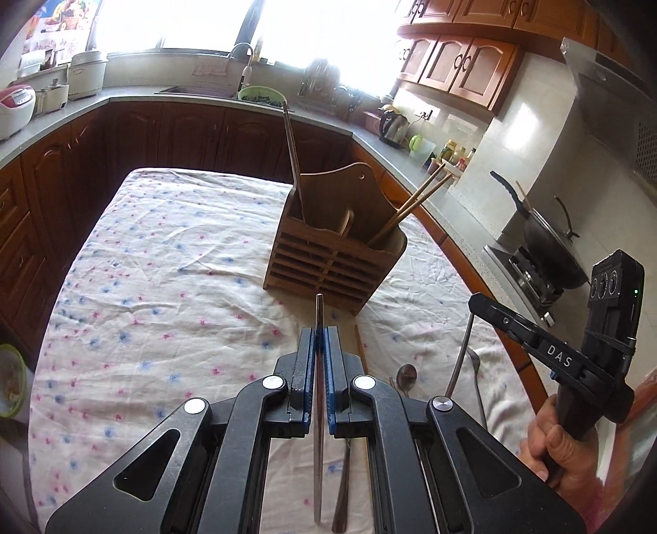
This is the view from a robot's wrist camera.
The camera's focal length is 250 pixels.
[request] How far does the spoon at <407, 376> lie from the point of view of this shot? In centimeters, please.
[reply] 29.2
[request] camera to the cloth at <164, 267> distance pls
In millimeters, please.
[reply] 300
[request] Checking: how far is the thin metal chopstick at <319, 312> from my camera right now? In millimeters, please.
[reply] 154
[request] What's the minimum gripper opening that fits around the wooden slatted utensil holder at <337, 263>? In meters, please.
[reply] 0.146
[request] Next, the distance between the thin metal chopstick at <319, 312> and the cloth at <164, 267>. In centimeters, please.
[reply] 25.4
